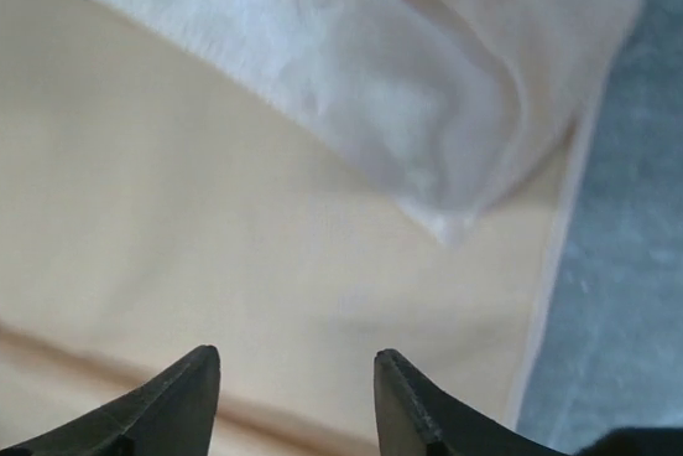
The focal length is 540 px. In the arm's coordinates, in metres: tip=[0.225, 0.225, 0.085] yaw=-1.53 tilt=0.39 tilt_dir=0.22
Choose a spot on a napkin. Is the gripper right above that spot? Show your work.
Napkin: at (32, 244)
Going straight down, the gripper lands at: (319, 245)
Gap right in the picture: about -0.121 m
Gap up in the picture: about -0.002 m
Picture right, in the arm's axes = (cos(yaw), sin(yaw)) = (cos(-1.53), sin(-1.53)) = (0.041, -0.999)
Picture up, in the arm's axes = (-sin(yaw), cos(yaw)) = (0.999, 0.041)
Move = gap right * picture right + gap up * picture up = -0.121 * (0.041, -0.999) + (-0.002) * (0.999, 0.041) = (-0.007, 0.121) m
Target = tip + move = (0.225, 0.225) + (-0.007, 0.121) = (0.218, 0.346) m
Length of the move = sqrt((-0.007)^2 + 0.121^2) = 0.121 m
Lined up (within 0.02 m)? 0.121 >= 0.02, so no
